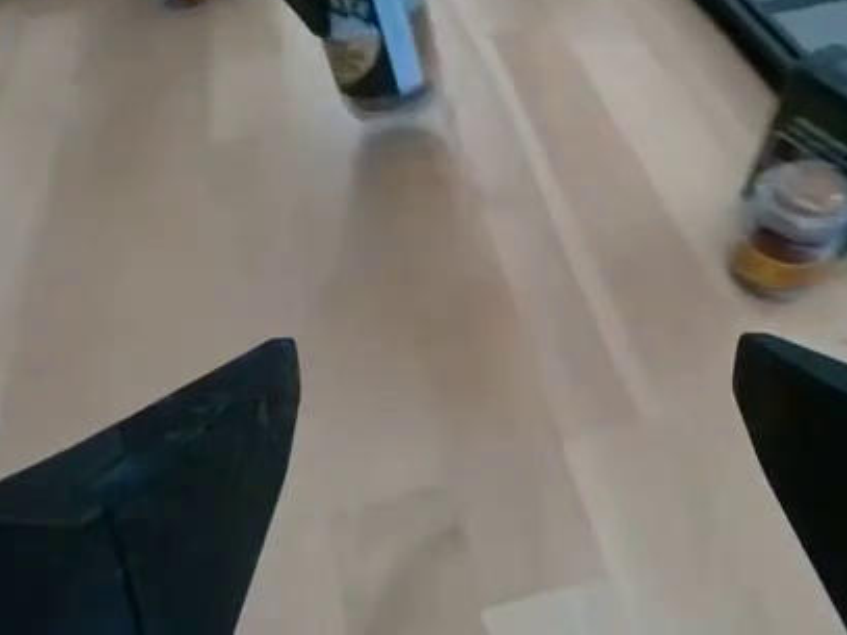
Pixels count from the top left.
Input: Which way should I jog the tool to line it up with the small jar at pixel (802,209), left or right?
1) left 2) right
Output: 2
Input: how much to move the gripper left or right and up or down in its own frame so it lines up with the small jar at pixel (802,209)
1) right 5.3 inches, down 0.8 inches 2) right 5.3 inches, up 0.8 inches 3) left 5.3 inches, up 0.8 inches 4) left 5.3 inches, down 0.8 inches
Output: 1
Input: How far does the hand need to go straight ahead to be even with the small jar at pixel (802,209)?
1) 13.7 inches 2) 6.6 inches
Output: 2
